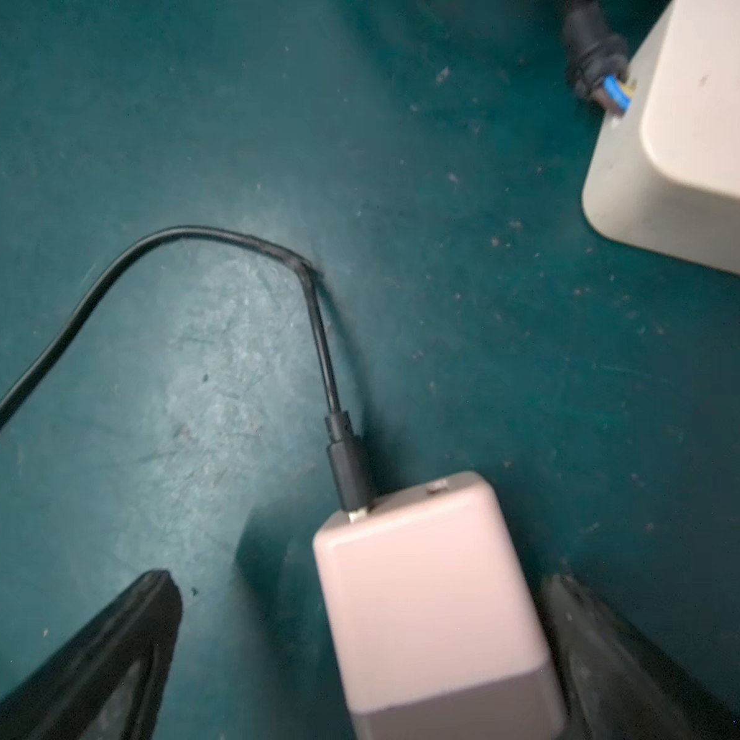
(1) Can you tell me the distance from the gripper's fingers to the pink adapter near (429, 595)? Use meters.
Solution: Roughly 0.020 meters
